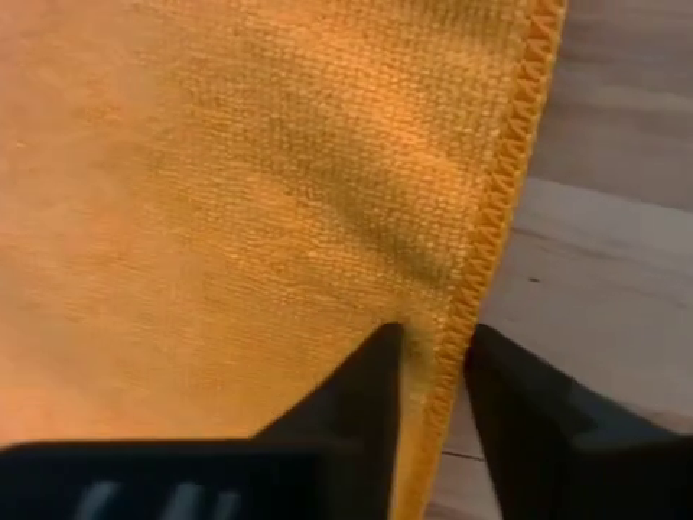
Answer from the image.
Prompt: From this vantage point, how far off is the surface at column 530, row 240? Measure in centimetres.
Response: 7.9 cm.

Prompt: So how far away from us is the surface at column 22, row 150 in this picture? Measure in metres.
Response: 0.122 m.

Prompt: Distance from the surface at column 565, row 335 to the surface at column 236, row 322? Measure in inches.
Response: 2.8 in.

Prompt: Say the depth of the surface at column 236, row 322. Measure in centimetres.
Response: 11.2 cm.

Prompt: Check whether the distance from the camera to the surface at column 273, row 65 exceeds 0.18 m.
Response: No.

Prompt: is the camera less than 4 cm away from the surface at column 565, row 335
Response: No.

